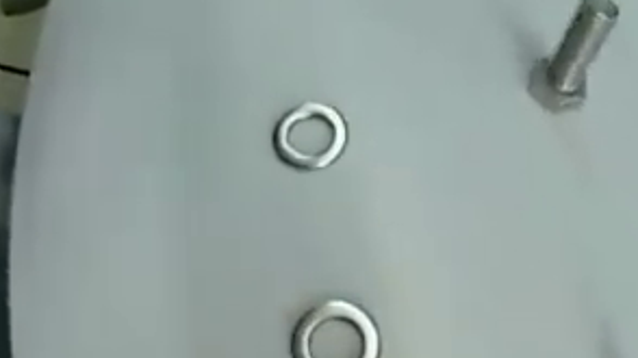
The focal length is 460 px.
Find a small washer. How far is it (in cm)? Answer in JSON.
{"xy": [313, 111], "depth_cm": 21.1}
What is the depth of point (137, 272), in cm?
19.0
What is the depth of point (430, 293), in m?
0.18
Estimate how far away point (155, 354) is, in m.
0.18
